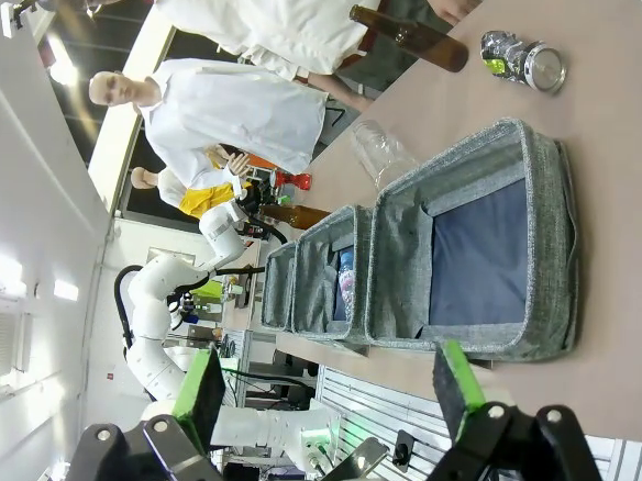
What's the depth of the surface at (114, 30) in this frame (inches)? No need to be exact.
Around 129 inches.
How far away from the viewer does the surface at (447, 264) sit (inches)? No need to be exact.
Somewhere near 21 inches.
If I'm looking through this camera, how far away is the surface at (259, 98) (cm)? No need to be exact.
145 centimeters from the camera.
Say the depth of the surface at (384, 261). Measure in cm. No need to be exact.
Looks like 58 centimeters.
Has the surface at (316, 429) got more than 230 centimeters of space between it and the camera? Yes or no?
No
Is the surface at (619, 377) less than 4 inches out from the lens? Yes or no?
No
